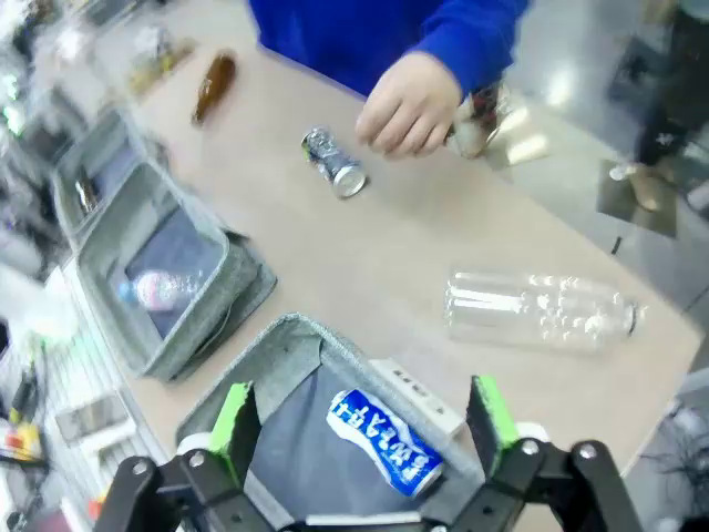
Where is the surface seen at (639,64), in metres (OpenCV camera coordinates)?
(1.363, -1.002, 1.370)

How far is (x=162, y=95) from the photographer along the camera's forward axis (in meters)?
0.830

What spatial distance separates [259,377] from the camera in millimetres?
462

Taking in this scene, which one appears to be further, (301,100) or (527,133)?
(527,133)

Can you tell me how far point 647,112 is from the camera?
1.461 m

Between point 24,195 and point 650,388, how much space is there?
269.0 cm

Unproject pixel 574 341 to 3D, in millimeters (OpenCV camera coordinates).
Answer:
(255, 78, 412)

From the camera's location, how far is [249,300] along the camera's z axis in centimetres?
52.9

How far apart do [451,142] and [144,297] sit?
141.7 centimetres

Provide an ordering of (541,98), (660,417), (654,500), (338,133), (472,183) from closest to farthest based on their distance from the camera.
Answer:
1. (660,417)
2. (472,183)
3. (338,133)
4. (654,500)
5. (541,98)

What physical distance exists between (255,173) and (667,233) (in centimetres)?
152.9

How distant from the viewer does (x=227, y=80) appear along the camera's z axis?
73.3 centimetres

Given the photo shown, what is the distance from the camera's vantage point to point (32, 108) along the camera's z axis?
4.624ft

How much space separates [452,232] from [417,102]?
196 millimetres

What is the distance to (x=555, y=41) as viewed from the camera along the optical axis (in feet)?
5.766

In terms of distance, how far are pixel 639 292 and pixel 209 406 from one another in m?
0.534

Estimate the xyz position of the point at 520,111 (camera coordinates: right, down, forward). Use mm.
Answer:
(759, -748, 1624)

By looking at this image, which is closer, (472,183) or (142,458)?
(142,458)

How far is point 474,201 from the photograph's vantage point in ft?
1.701

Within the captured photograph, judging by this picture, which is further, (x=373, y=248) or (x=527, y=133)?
(x=527, y=133)

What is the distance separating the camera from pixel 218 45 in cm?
85.7

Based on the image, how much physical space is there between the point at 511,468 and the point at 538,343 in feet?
1.248

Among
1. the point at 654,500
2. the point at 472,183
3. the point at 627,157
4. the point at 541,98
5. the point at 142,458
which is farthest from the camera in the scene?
the point at 541,98
